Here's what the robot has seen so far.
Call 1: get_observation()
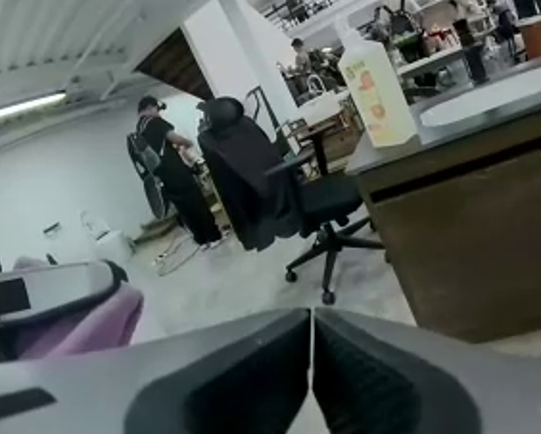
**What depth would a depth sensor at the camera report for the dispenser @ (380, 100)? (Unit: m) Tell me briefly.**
I'd estimate 0.54 meters.

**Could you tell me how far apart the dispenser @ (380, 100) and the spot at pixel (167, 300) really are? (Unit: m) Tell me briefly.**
My estimate is 2.55 meters.

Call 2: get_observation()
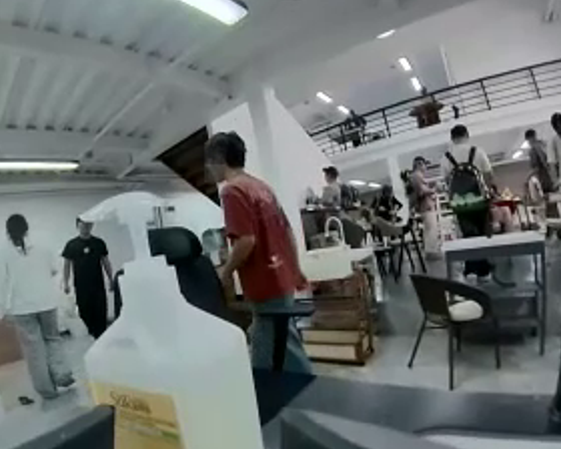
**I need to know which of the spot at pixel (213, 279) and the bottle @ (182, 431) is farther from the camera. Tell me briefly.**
I think the spot at pixel (213, 279).

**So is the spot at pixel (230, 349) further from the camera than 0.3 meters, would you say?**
No.

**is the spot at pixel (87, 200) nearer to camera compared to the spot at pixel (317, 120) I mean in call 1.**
No.

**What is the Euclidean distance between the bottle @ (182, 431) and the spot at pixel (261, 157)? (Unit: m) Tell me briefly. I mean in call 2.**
The distance is about 3.24 meters.

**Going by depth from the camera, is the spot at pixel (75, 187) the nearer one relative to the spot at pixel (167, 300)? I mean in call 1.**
No.

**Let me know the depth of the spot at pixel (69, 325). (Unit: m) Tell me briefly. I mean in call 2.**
Roughly 4.09 meters.

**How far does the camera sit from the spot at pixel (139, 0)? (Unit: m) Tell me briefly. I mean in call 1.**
Roughly 2.88 meters.

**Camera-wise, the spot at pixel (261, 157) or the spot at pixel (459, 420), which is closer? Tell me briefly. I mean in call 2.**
The spot at pixel (459, 420) sits closer.

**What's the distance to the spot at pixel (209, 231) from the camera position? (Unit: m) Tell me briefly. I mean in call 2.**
5.27 meters from the camera.

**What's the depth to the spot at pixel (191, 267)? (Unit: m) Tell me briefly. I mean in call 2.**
1.30 meters from the camera.

